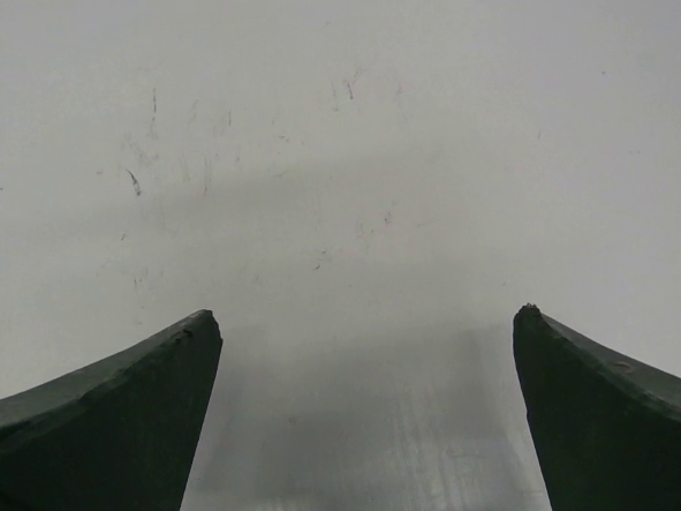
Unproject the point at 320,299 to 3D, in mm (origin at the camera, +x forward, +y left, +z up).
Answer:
(186, 7, -16)

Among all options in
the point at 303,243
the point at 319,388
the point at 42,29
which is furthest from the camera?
the point at 42,29

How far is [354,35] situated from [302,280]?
123 mm

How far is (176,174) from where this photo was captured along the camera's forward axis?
210 millimetres

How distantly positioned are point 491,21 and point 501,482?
0.657ft

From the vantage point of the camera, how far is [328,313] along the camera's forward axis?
0.604 ft

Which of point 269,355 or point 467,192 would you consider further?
point 467,192

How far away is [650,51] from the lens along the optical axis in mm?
221

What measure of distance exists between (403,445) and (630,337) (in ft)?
0.299

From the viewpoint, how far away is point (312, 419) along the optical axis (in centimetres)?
17.0

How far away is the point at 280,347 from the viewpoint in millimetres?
180

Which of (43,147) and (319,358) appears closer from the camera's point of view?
(319,358)

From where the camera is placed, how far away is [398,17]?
23.6 cm

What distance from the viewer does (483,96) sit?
216 mm

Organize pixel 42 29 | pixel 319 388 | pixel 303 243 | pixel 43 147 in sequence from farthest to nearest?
pixel 42 29, pixel 43 147, pixel 303 243, pixel 319 388

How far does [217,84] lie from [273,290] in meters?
0.102

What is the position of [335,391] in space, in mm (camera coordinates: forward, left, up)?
(173, 1, -47)

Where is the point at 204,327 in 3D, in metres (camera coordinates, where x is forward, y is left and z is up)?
(0.136, 0.036, -0.019)

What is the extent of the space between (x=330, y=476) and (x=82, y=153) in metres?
0.166

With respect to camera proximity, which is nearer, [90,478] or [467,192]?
[90,478]

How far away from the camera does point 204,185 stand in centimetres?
20.8

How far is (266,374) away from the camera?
177 millimetres

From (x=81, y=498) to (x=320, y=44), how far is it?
0.207 m
